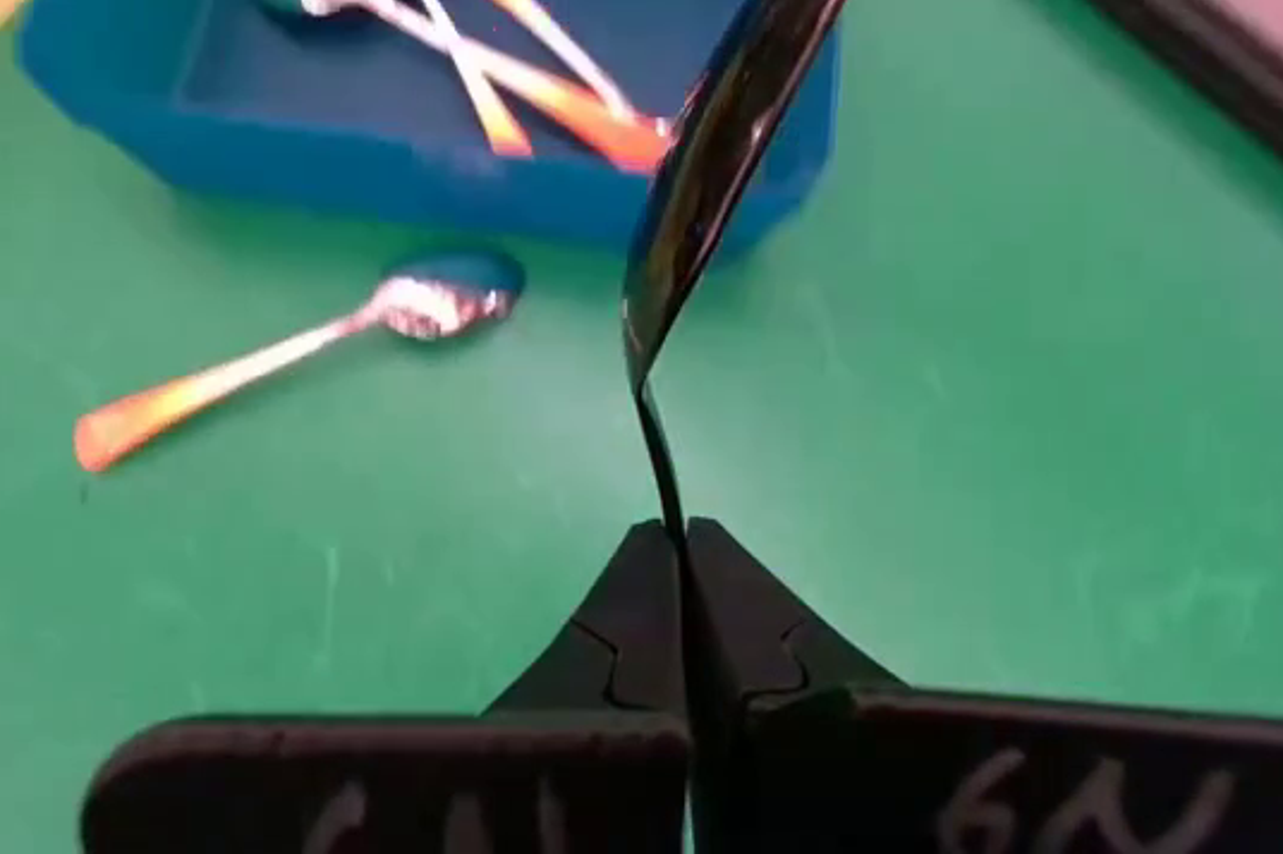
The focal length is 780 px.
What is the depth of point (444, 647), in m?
0.27
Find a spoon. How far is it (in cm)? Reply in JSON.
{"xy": [455, 290], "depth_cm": 28.8}
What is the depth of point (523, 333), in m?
0.29
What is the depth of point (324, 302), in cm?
29.4
